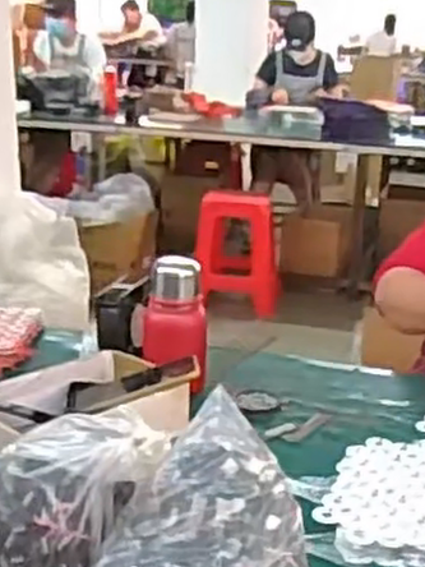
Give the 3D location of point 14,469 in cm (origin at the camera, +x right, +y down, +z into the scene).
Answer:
(-14.7, 13.9, 67.7)

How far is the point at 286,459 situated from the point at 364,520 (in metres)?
0.15

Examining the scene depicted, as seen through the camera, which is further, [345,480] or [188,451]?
[345,480]

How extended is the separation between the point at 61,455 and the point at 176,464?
0.11 meters

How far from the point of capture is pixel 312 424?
3.830 feet

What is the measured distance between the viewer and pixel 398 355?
256.4 centimetres

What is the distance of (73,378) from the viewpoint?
1.19 meters

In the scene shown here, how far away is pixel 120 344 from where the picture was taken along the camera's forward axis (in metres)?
1.29

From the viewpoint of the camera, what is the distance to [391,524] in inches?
35.91

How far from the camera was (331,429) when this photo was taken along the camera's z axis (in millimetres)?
1148

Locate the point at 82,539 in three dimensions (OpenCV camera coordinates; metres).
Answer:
(-0.097, 0.190, 0.665)

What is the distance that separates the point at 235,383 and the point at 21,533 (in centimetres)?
62.7

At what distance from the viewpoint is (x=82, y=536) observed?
2.181ft

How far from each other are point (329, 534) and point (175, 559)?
11.67 inches

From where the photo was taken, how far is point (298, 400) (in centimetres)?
123.2

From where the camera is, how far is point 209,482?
733 mm

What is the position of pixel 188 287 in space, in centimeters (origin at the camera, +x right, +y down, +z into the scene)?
(-3.2, 0.8, 124.2)

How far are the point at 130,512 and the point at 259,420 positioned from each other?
0.50m

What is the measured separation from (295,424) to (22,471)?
0.56 meters
